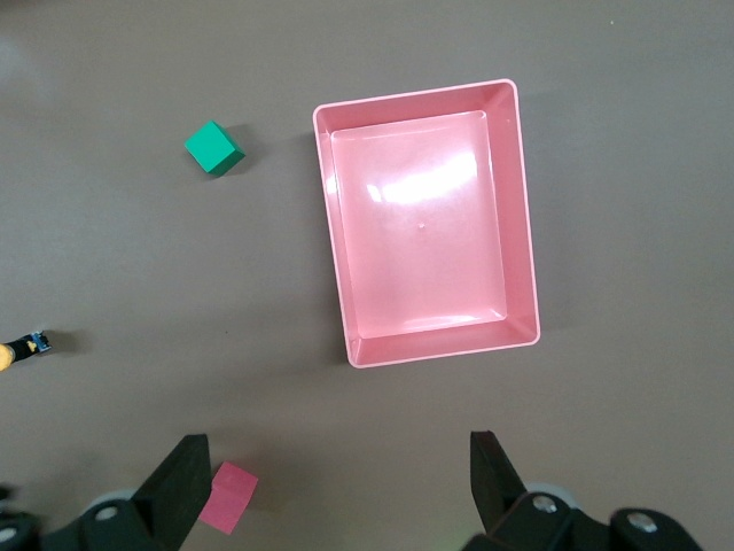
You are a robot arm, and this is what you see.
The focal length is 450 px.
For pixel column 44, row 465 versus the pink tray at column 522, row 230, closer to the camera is the pink tray at column 522, row 230.
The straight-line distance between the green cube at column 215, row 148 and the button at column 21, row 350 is 39.3 cm.
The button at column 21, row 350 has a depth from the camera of 61.2 cm.
